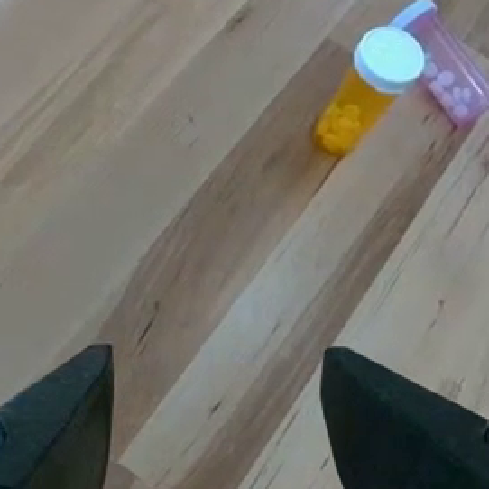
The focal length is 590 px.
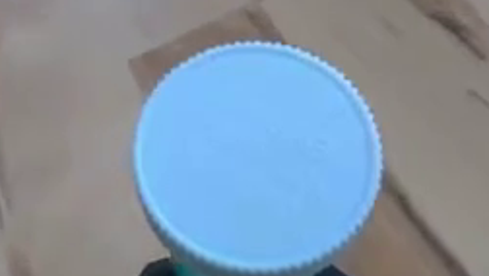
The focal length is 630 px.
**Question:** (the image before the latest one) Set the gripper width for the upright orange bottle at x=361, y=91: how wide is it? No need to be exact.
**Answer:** Something like 1 inch.

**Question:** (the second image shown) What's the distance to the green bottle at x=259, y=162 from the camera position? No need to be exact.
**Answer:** Maybe 3 inches.

